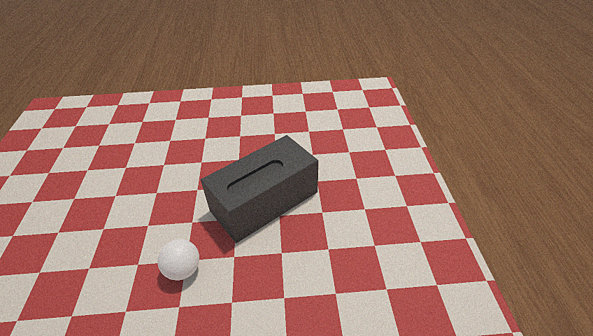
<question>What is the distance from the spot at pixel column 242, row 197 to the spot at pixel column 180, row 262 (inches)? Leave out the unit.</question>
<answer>3.4</answer>
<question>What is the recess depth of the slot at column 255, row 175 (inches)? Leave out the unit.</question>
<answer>0.2</answer>
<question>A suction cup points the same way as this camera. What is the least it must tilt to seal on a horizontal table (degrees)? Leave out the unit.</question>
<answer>45</answer>
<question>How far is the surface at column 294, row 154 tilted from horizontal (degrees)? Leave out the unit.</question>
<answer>0</answer>
